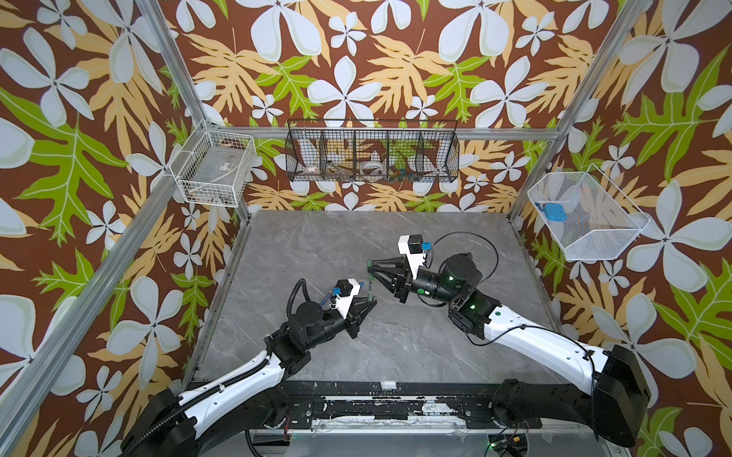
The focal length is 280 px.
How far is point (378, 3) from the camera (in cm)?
70.0
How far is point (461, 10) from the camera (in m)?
0.707
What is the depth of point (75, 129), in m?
0.526
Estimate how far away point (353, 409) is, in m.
0.764
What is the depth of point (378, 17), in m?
0.713
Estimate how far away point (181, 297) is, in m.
0.838
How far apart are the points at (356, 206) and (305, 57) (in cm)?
59.3
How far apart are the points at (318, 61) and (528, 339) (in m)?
0.858
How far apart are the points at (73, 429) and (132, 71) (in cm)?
76.6
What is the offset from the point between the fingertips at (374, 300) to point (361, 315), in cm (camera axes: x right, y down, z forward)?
-3.2, 3.5, -1.9
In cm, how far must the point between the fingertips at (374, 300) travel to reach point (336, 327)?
13.1
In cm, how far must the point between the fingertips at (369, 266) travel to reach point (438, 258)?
15.9
